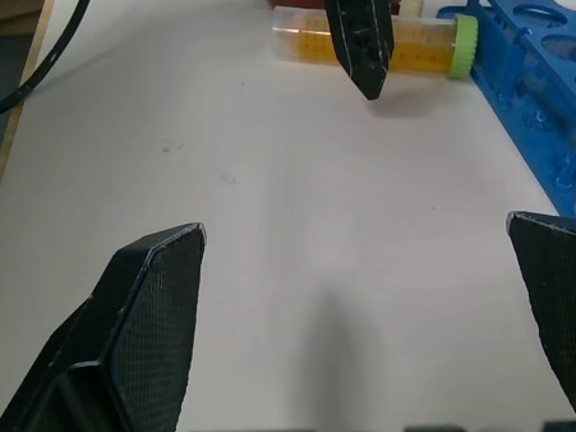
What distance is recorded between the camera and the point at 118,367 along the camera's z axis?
6.2cm

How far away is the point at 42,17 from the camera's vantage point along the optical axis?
323mm

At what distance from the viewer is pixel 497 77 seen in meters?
0.263

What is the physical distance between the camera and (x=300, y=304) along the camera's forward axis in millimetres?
173

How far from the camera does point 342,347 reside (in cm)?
16.2

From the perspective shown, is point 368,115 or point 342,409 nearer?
point 342,409

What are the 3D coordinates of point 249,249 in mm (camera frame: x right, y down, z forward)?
(-14, 13, 191)

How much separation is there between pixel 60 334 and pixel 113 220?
0.143 meters

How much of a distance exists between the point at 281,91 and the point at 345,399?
0.174 meters

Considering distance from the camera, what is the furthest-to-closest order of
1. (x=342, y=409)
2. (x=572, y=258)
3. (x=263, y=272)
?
(x=263, y=272)
(x=342, y=409)
(x=572, y=258)

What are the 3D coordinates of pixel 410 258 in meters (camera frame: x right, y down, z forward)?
(0.047, 0.016, 0.190)

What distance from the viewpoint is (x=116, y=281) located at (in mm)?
72

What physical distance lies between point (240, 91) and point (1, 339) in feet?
0.538

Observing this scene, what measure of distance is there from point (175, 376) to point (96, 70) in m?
0.241

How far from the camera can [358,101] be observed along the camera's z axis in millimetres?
267

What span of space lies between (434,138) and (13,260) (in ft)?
0.627

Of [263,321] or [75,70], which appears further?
[75,70]

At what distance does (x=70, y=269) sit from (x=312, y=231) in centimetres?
9.0

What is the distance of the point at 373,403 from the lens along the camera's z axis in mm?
147

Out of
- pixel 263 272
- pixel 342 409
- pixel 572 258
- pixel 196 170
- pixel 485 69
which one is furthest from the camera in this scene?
pixel 485 69

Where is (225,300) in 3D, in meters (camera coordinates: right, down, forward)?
(-0.021, 0.029, 0.173)

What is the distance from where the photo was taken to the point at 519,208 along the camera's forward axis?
0.215m
